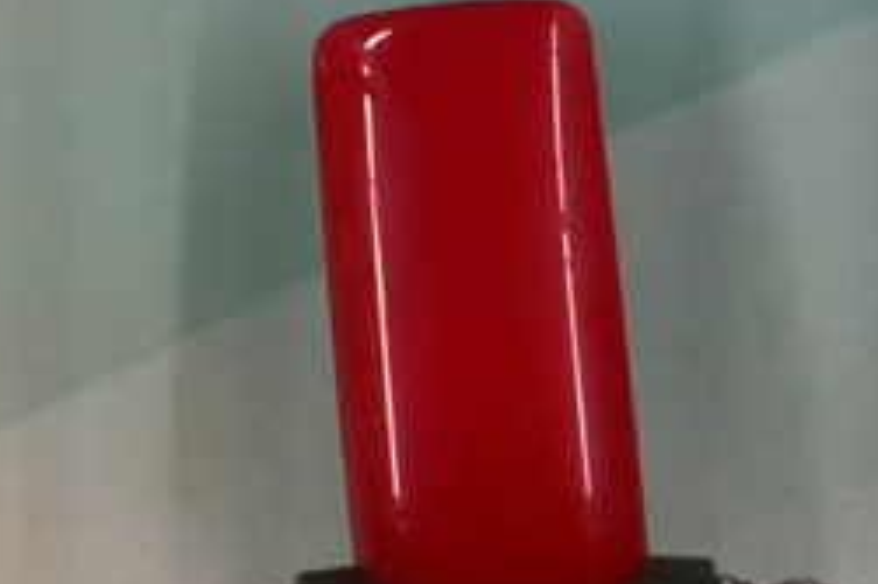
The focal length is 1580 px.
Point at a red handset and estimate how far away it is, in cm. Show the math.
Pixel: (459, 124)
Endpoints: (335, 333), (621, 305)
Apparent size = sqrt((621 - 335)^2 + (333 - 305)^2) = 287 px
Physical size: about 3.3 cm
Distance from the camera = focal length * physical size / apparent size = 1580 * 3.3 / 287 = 18.2 cm
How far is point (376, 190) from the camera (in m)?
0.18
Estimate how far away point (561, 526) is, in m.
0.17
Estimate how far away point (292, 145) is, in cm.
28.8
